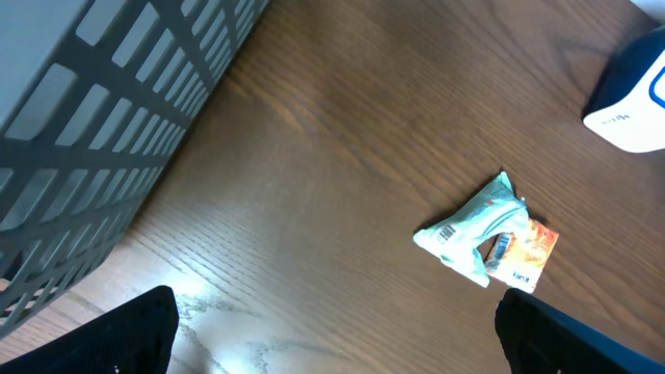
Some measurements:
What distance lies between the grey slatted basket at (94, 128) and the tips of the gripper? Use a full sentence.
The gap from the gripper tips to the grey slatted basket is around 13.1 centimeters.
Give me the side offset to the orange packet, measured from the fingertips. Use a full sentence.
Lining my fingers up with the orange packet takes a sideways move of 20.1 centimeters right.
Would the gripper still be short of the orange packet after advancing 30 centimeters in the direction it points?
no
